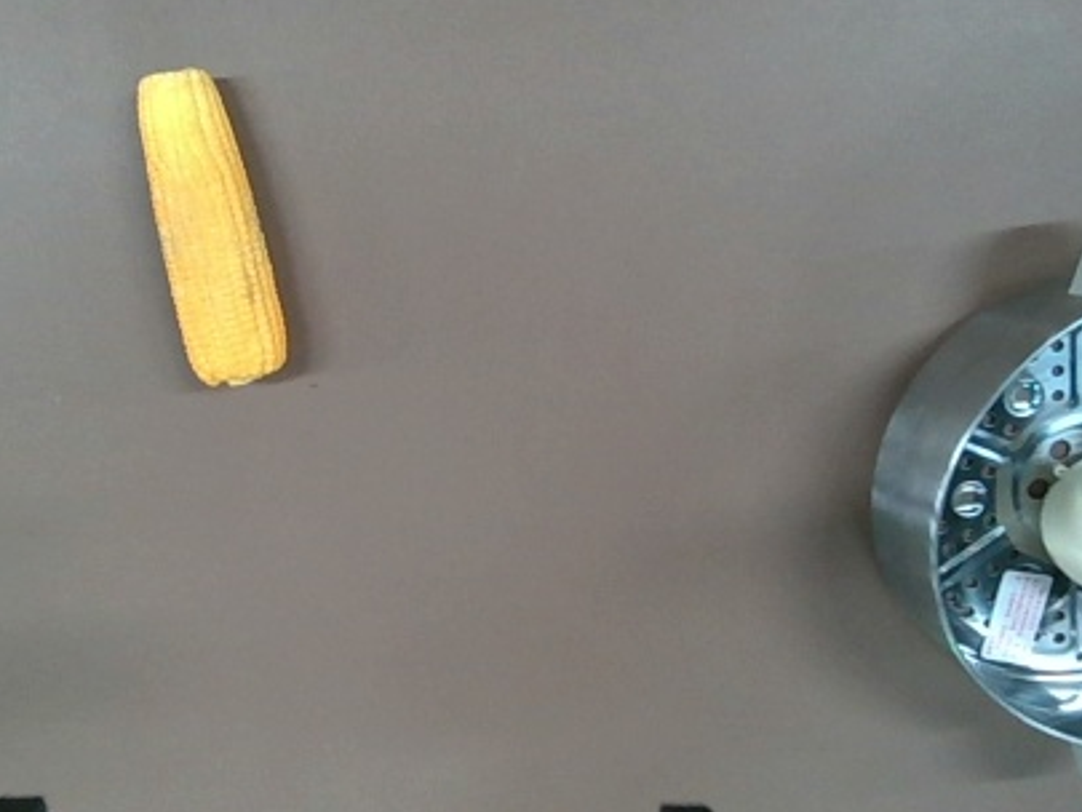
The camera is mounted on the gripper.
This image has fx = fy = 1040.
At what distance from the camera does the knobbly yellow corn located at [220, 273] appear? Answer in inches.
19.9 inches.

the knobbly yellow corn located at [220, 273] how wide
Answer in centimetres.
4.7 centimetres.

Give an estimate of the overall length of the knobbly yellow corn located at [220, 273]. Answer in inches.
6.0 inches.

